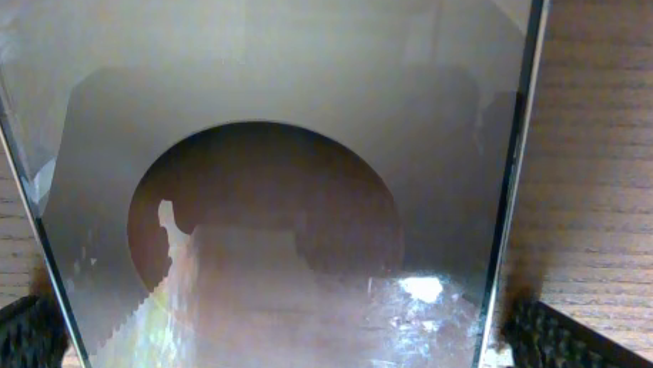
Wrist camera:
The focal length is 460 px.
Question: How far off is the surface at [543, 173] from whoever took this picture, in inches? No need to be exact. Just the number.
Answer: 3

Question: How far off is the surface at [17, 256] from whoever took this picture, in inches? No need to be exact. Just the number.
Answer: 3

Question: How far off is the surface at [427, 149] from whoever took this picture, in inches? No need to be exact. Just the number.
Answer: 3

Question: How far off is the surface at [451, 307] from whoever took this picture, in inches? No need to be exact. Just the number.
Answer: 4

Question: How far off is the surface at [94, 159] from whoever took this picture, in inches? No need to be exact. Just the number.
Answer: 3

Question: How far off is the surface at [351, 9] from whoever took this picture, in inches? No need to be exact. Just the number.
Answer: 3

